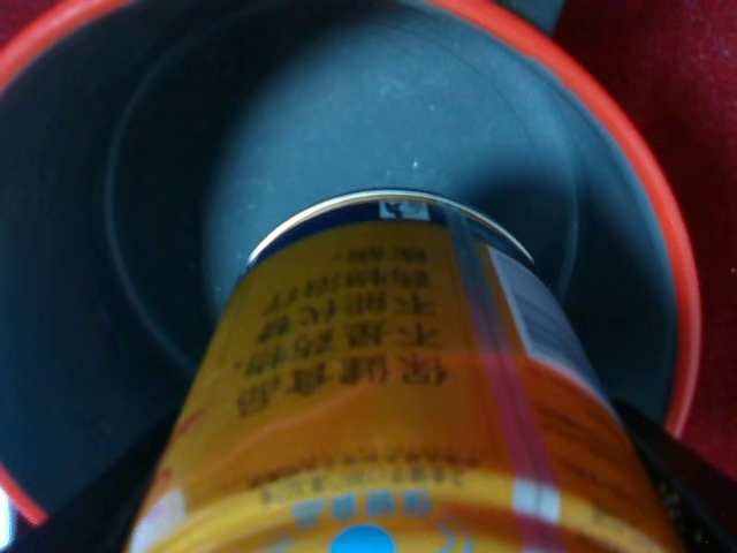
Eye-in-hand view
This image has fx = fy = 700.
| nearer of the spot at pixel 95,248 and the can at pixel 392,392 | the can at pixel 392,392 |
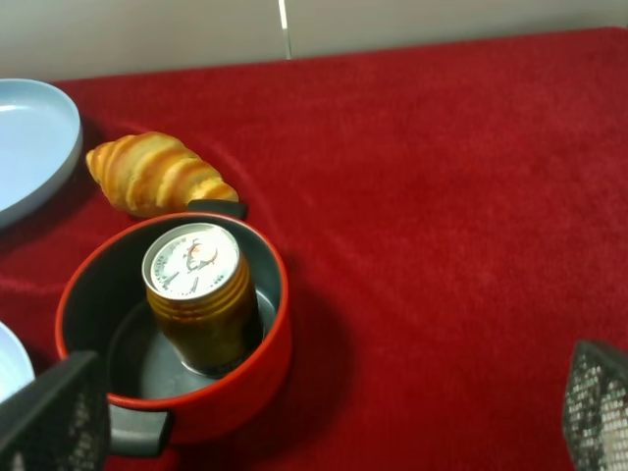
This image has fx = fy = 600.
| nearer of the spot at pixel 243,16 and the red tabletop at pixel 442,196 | the red tabletop at pixel 442,196 |
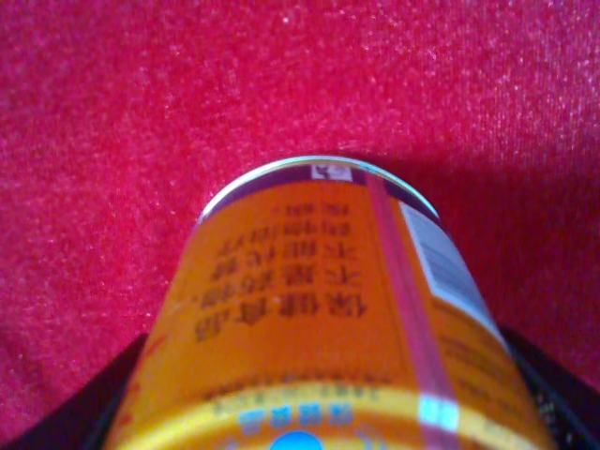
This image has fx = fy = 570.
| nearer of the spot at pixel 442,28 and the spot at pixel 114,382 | the spot at pixel 114,382 |
